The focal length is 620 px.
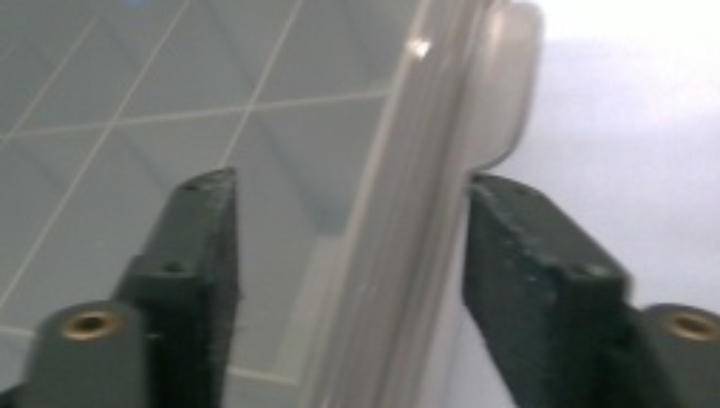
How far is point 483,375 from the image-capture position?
168 millimetres

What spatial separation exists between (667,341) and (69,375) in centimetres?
6.3

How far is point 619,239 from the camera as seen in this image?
0.581ft

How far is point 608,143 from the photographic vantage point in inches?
7.79

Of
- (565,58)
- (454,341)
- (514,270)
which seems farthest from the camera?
(565,58)

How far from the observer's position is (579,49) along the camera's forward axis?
227 millimetres

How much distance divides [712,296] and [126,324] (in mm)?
145

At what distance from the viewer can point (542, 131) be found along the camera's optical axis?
21.1cm

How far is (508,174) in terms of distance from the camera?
20.7 cm

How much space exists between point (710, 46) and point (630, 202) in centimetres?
6.4

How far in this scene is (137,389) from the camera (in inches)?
2.35

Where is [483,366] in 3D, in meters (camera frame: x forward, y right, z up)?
(0.169, 0.033, -0.044)

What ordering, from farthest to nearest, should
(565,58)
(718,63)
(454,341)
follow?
(565,58)
(718,63)
(454,341)

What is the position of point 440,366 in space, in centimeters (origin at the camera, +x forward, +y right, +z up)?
(17.0, 2.1, -4.4)

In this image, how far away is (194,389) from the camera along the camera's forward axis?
7.3 centimetres

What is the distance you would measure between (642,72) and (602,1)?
43mm

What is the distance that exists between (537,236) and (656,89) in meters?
0.146

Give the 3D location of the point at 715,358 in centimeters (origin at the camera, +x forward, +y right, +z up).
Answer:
(6.8, 3.7, -1.6)

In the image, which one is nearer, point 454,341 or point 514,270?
point 514,270

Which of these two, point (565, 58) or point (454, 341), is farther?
point (565, 58)

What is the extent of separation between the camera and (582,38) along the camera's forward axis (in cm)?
23.0

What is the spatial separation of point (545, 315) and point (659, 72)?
161mm
